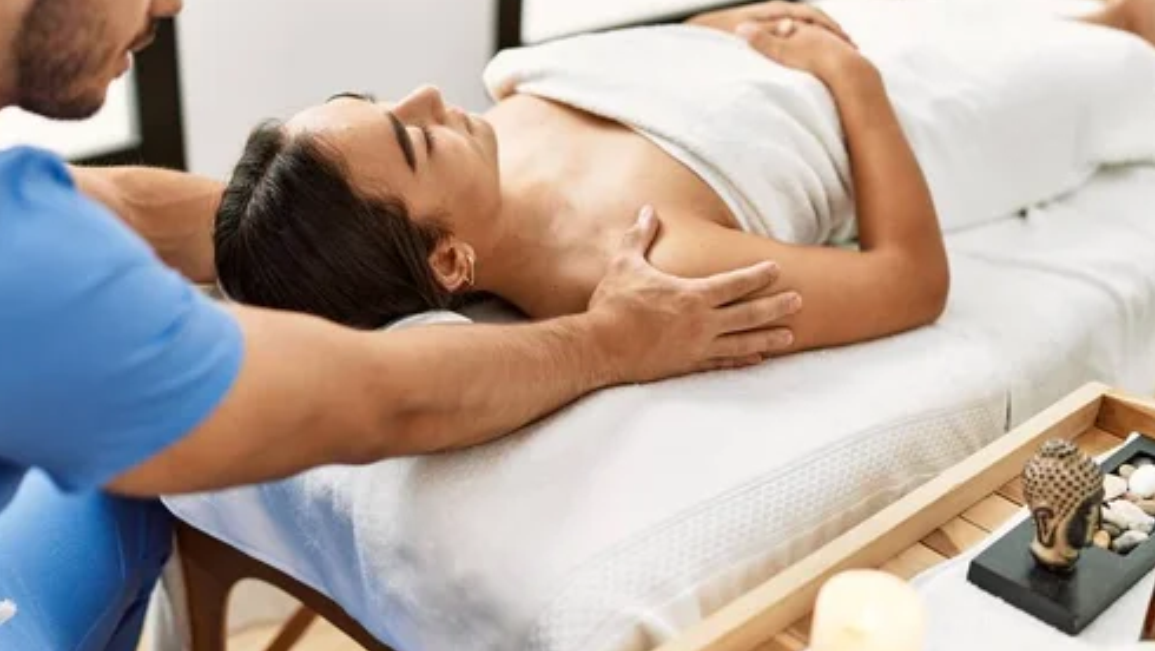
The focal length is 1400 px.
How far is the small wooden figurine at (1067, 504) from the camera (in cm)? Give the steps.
Edges: (1059, 438), (1069, 568)
True span ≈ 10.1 cm
Span in pixels = √((1069 − 1059)² + (568 − 438)²) = 130 px
Depth = focal length × true span ÷ span in pixels = 1400 × 10.1 ÷ 130 = 108.8 cm
